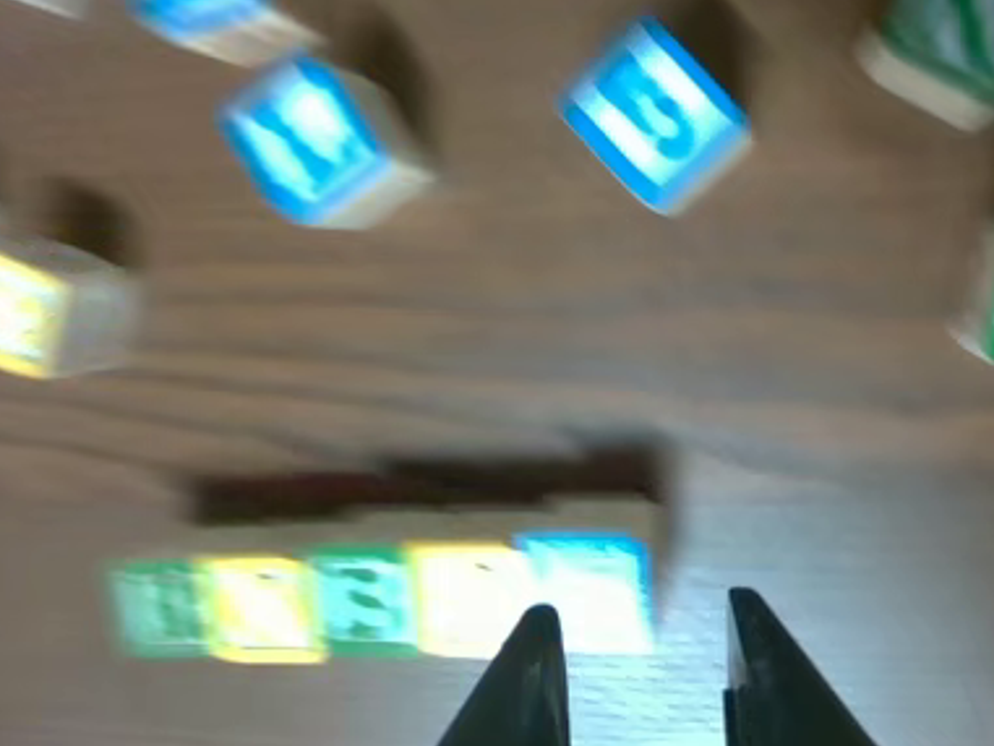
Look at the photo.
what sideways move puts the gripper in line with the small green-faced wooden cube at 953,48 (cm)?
Roughly 7.0 centimeters right.
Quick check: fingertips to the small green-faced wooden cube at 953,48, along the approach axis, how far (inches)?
4.6 inches ahead.
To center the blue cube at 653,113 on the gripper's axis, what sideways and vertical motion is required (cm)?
It's 0.7 centimeters right and 4.2 centimeters up.
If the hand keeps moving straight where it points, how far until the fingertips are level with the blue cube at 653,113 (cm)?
12.5 centimeters along the approach axis.
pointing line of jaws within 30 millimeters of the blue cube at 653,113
no
